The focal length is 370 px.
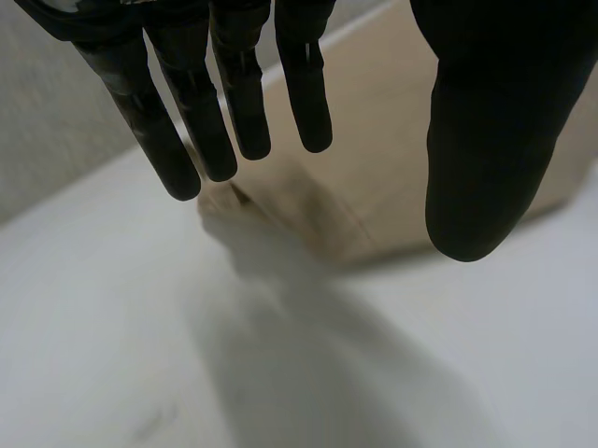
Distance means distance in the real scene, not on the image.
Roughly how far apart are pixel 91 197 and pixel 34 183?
0.143m

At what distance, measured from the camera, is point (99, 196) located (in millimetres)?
550

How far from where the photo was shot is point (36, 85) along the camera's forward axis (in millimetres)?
567

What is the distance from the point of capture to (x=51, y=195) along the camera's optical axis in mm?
632

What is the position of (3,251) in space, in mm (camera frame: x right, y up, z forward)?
(-423, -35, 518)

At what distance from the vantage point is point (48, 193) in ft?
2.063

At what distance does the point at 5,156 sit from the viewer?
0.580 meters

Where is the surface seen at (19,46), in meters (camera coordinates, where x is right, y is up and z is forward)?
(-0.416, 0.269, 0.539)

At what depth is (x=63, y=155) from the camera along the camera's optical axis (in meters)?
0.618

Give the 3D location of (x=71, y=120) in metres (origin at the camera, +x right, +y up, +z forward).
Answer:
(-0.381, 0.177, 0.606)

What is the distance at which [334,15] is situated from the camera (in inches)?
30.19

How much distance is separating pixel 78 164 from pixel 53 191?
0.064 metres

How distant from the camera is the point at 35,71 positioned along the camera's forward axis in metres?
0.560

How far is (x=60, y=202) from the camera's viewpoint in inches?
23.28

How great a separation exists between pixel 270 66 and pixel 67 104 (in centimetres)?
37.3
